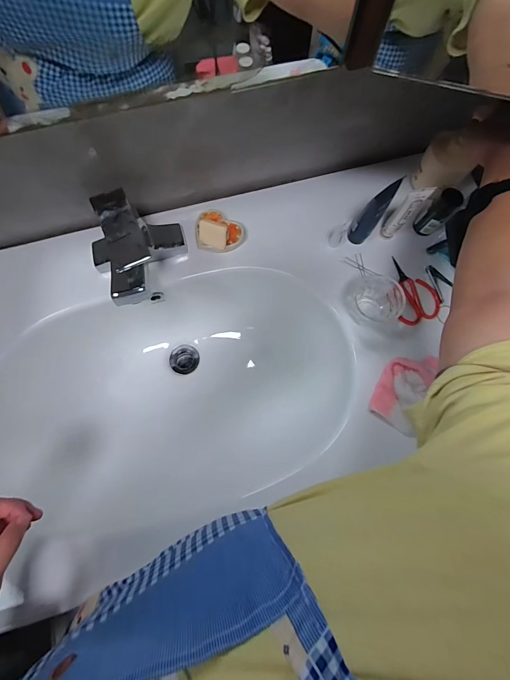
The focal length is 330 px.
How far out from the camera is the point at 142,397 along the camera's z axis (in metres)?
0.65

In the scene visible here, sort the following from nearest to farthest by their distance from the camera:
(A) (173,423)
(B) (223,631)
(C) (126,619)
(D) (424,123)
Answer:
(B) (223,631)
(C) (126,619)
(D) (424,123)
(A) (173,423)

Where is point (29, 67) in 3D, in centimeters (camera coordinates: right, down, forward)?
(-37.7, -45.9, 50.7)

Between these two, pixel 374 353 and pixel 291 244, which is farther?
pixel 291 244

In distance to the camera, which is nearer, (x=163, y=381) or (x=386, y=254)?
(x=386, y=254)

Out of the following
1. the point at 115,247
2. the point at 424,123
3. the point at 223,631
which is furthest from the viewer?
the point at 424,123

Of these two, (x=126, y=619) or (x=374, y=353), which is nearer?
(x=126, y=619)

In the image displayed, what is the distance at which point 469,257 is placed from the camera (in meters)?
0.29

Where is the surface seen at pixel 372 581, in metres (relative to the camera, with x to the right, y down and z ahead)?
(0.063, 0.126, 0.189)

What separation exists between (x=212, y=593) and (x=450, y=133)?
2.038ft

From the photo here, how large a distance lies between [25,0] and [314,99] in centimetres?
41.8

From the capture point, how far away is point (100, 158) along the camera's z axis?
0.44 m

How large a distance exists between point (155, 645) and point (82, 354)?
490mm

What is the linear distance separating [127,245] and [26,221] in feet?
0.81

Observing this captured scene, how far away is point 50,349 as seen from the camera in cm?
56.2

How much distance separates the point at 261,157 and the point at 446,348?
0.41m

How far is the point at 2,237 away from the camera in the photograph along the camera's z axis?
1.762 ft

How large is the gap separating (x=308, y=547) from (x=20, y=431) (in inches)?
19.28

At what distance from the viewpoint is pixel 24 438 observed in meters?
0.52

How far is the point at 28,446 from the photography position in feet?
1.73

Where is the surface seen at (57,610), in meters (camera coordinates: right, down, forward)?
(-0.235, 0.317, 0.435)

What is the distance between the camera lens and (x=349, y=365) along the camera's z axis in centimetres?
52.2

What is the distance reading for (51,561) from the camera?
45.4 cm
